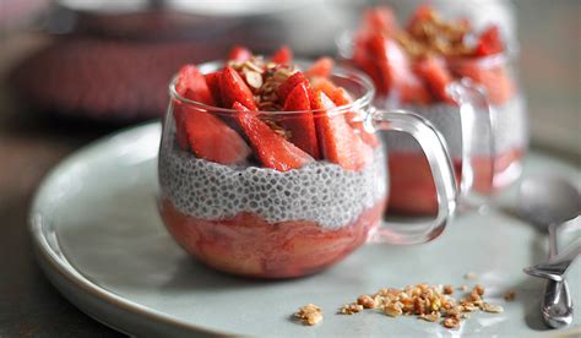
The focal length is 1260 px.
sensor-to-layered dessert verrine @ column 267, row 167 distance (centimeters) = 46
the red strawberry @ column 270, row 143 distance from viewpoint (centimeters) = 46
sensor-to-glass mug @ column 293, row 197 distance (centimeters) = 46
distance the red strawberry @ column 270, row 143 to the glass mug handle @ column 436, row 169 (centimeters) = 7
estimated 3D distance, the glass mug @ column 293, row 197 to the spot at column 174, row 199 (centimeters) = 5
